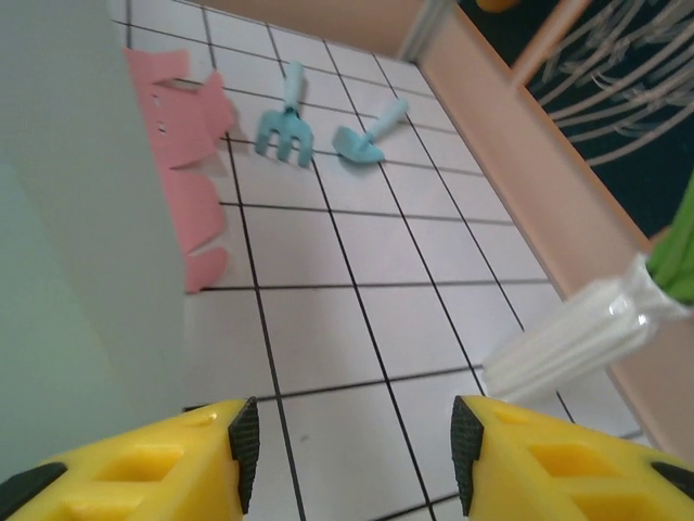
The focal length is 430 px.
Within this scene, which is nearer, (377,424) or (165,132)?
(377,424)

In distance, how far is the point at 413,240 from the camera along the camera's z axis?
0.51 m

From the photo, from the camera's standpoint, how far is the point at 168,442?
7.2cm

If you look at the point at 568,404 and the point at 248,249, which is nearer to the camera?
the point at 248,249

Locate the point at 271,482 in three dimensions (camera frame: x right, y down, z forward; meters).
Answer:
(-0.051, 0.149, 0.291)

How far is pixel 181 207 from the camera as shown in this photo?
399mm

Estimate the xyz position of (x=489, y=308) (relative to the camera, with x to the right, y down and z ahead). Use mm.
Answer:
(163, 50, 488)

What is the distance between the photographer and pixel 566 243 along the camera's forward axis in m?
0.59

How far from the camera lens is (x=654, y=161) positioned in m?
0.50

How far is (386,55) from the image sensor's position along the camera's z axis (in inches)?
34.34

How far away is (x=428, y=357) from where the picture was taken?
1.348 ft

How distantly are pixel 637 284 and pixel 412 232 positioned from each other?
0.26 meters

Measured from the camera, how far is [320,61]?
2.236 feet

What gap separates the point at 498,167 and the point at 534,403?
40.3 centimetres

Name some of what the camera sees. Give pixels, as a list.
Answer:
- box wall (65, 250)

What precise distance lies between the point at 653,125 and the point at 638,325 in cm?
32.4

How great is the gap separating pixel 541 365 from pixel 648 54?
414 millimetres
